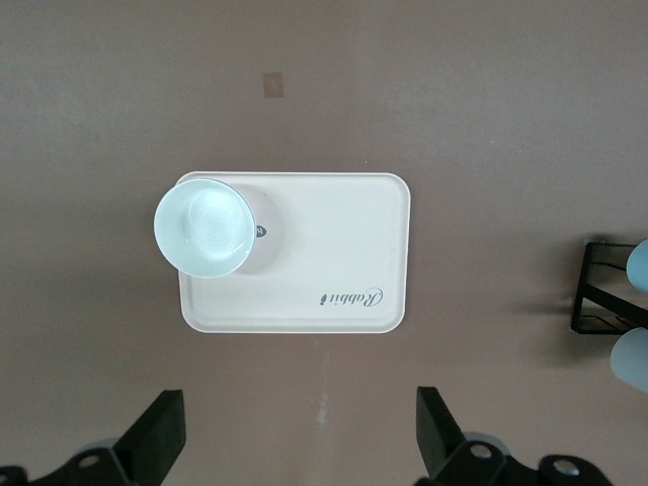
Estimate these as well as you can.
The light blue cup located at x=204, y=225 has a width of 11.9 cm.
